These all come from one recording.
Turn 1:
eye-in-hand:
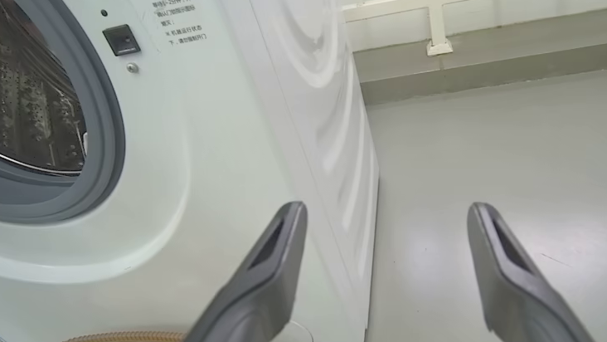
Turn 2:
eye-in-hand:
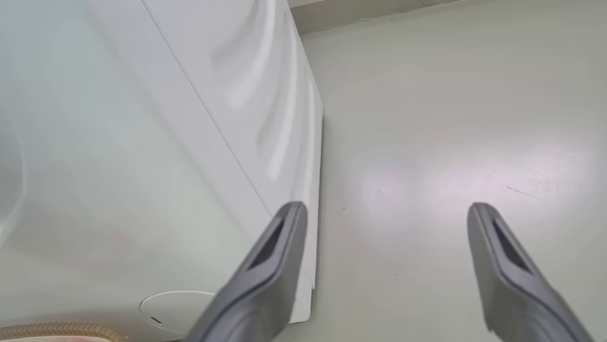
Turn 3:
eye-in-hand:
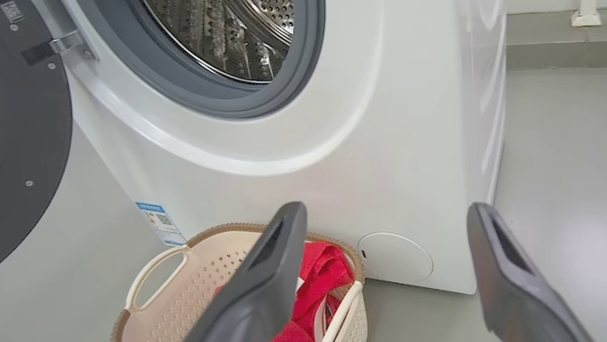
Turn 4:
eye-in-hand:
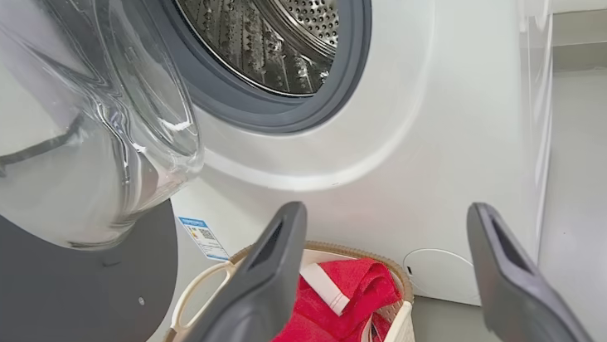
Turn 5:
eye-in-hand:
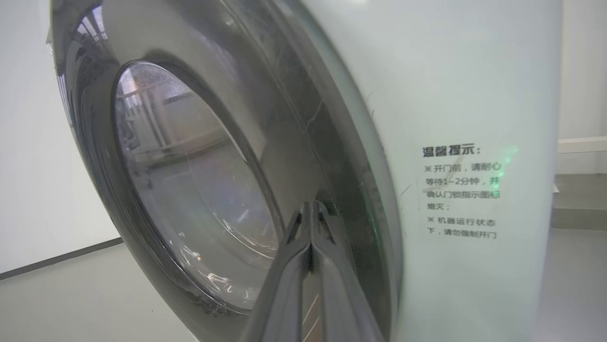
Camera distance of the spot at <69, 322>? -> about 83.7 centimetres
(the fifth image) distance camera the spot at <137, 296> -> about 88.2 centimetres
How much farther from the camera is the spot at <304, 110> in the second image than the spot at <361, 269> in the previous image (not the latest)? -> 10.4 centimetres
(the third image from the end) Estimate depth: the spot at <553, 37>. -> about 91.5 centimetres
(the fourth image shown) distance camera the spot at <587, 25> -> about 91.0 centimetres
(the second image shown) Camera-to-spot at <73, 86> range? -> about 24.5 centimetres
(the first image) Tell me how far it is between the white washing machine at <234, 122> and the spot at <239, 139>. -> about 1.6 centimetres
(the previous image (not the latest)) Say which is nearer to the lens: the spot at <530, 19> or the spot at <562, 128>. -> the spot at <530, 19>
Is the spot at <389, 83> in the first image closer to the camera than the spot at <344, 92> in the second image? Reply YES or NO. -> NO
